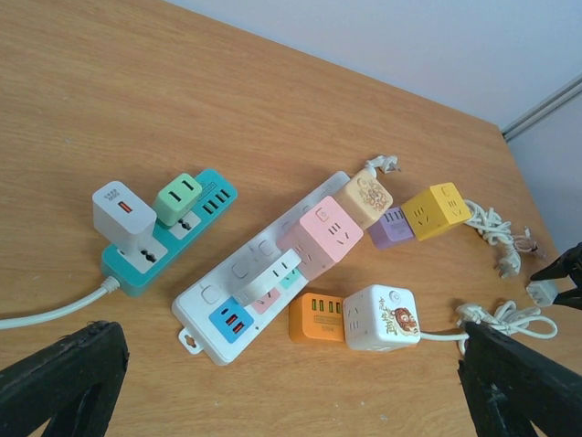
<question>From where the camera stands, is the long white strip at <238, 302> or the spot at pixel <441, 400> closer? Tell me briefly.</question>
<answer>Closer: the long white strip at <238, 302></answer>
<question>Give me the range from the camera to the teal strip at <168, 229>. Tell me briefly.</question>
<answer>35.4cm or so.</answer>
<question>Guess how far the orange strip at <316, 317> is from the lens. Tell me briefly.</question>
<answer>The depth is 38.4cm.</answer>
